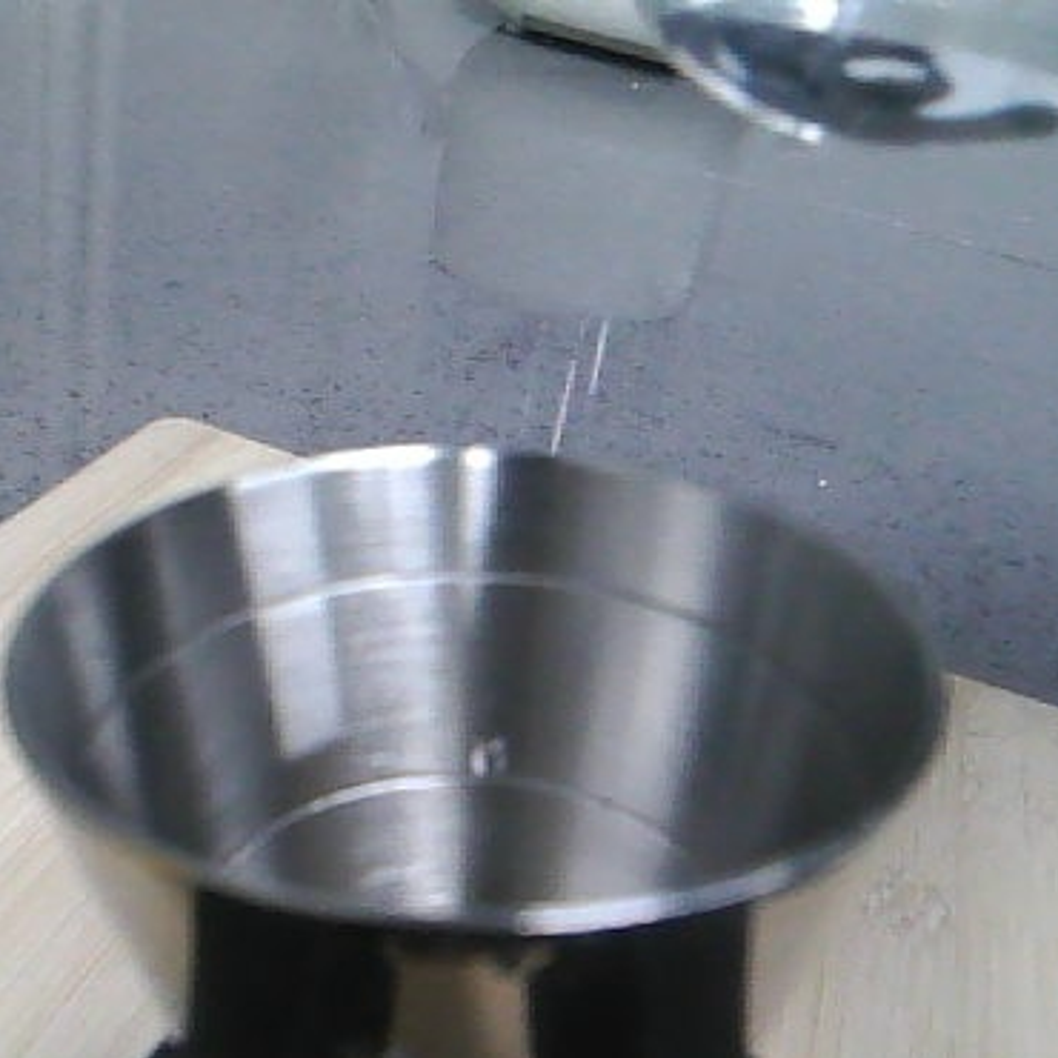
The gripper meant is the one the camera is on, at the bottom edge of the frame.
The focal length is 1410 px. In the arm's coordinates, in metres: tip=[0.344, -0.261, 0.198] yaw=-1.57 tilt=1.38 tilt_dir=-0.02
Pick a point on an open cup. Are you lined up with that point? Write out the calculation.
Open cup: pixel (478, 716)
Spot straight below the gripper: (448, 1029)
Gap right in the picture ≈ -0.001 m
Gap up in the picture ≈ 0.014 m
Picture right, in the arm's axes = (cos(yaw), sin(yaw)) = (cos(-1.57), sin(-1.57)) = (0.001, -1.000)
Picture up, in the arm's axes = (-sin(yaw), cos(yaw)) = (1.000, 0.001)
Move = gap right × picture right + gap up × picture up = -0.001 × (0.001, -1.000) + 0.014 × (1.000, 0.001) = (0.014, 0.001) m
Goal = tip + move = (0.344, -0.261) + (0.014, 0.001) = (0.358, -0.260) m
Length of the move = √(0.014² + 0.001²) = 0.014 m
Lined up (within 0.02 m)? 0.014 < 0.02, so yes
